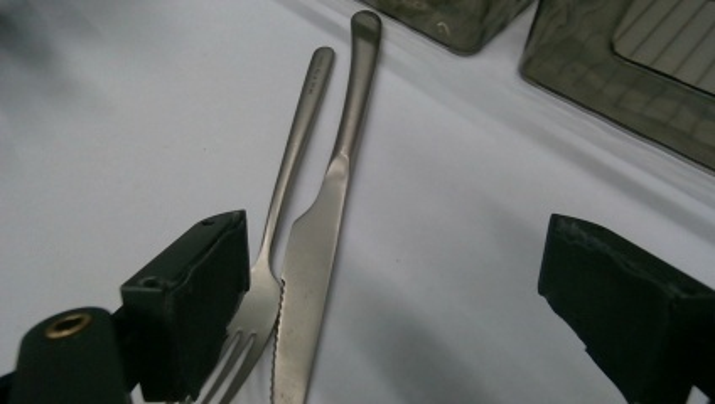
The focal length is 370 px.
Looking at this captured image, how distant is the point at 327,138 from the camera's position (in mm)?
181

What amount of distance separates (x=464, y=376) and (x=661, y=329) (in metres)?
0.075

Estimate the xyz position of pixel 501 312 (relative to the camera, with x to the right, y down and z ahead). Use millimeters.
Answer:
(52, 40, 133)

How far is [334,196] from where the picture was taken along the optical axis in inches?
6.47

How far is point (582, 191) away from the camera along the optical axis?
0.494 feet

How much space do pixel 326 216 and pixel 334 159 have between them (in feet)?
0.097

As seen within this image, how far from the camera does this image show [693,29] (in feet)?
0.609

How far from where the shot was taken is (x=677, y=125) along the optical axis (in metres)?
0.146

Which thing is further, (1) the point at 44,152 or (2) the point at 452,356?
(1) the point at 44,152

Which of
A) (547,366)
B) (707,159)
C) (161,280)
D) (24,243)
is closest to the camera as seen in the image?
(161,280)

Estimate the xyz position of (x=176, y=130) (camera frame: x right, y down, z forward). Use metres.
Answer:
(-0.098, -0.039, 0.197)

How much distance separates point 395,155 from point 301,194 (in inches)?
1.86

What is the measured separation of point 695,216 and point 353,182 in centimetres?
13.5

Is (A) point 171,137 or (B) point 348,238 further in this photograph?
(A) point 171,137

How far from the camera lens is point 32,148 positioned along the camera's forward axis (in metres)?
0.205

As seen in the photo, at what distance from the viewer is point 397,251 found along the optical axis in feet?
0.488

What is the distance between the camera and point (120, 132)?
7.95 inches

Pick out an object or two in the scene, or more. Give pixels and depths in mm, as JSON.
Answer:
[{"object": "fork", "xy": [294, 159], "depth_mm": 176}]
